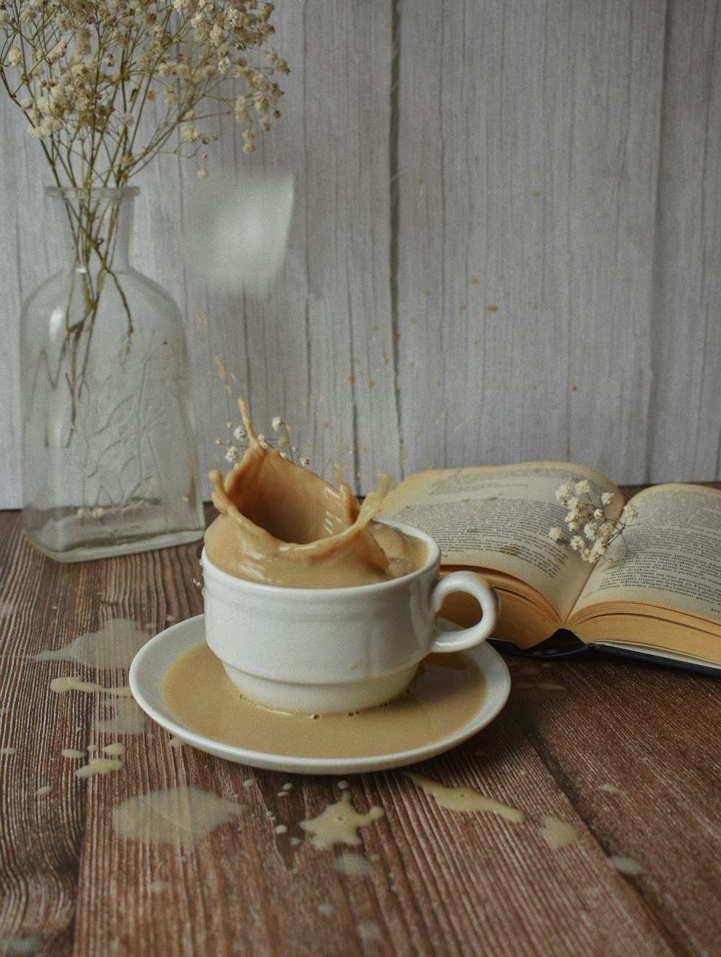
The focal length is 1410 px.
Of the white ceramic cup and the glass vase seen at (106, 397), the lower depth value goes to the white ceramic cup.
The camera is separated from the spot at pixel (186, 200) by 80 cm.
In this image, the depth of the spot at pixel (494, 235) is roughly 84 cm.
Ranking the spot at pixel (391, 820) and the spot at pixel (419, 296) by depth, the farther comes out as the spot at pixel (419, 296).
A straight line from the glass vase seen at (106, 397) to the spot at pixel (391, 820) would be 32 cm long.
